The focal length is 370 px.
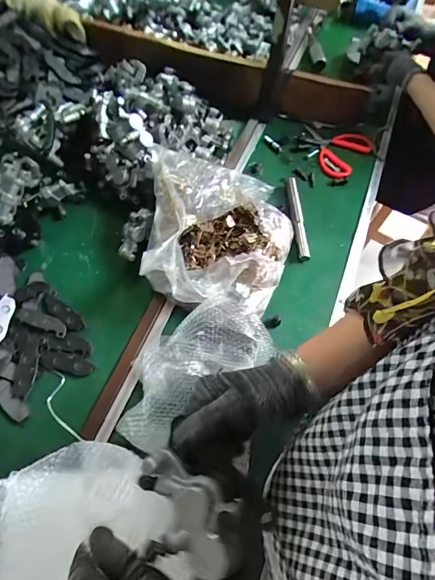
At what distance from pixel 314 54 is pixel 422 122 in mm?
344

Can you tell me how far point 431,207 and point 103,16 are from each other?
97.5cm

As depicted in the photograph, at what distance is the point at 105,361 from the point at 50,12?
32.43 inches

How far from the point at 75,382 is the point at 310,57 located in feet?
3.280

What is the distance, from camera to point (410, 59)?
0.834 metres

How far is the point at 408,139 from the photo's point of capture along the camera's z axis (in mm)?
821

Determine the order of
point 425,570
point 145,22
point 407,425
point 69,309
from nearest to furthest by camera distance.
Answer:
1. point 425,570
2. point 407,425
3. point 69,309
4. point 145,22

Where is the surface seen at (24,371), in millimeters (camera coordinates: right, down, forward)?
(-288, 122, 551)

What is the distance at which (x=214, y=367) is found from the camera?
0.511 metres

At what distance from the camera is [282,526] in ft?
0.973

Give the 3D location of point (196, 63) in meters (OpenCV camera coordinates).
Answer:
(-0.049, -0.538, 0.876)

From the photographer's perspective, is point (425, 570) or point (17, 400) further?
point (17, 400)

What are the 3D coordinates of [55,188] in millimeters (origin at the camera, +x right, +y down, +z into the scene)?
(-295, -185, 672)

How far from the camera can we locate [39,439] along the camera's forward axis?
20.13 inches

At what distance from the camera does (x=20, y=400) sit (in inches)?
21.11

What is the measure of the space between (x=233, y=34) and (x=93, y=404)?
3.283ft

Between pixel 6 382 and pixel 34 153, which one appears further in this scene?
pixel 34 153

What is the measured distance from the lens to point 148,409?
17.07 inches

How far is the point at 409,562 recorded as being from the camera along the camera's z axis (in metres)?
0.171

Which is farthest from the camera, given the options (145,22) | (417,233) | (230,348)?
(417,233)

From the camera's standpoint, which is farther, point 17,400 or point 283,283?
point 283,283

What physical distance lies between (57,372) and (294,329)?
375 millimetres

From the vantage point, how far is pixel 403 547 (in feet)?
0.581
